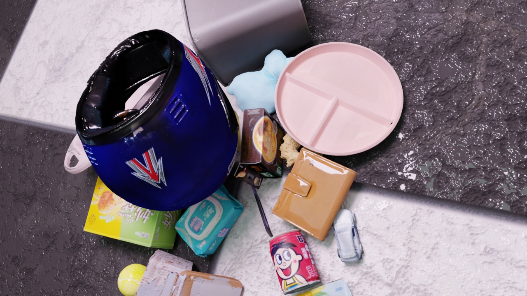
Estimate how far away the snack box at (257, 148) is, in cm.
70.7
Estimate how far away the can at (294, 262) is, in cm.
64.3
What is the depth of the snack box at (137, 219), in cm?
81.1
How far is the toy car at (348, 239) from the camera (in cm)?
63.8
